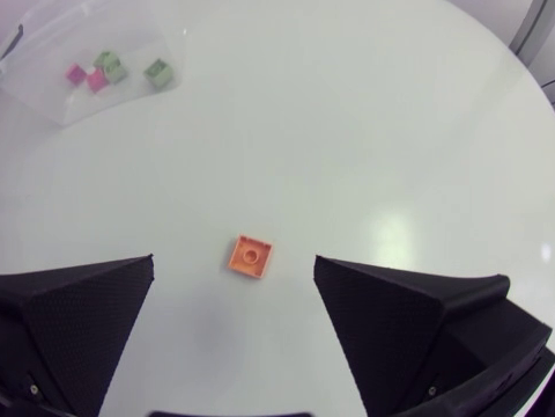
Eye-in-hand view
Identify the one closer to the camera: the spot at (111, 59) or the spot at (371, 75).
the spot at (111, 59)
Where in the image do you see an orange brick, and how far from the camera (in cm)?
(250, 255), 24 cm
